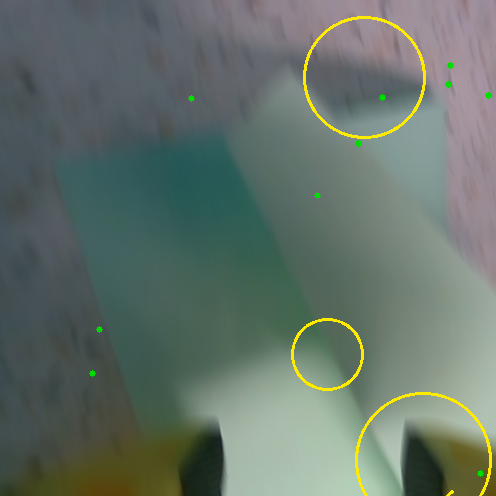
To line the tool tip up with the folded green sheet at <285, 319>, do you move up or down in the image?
Up
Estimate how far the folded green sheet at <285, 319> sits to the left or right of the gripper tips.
0.3 in to the left
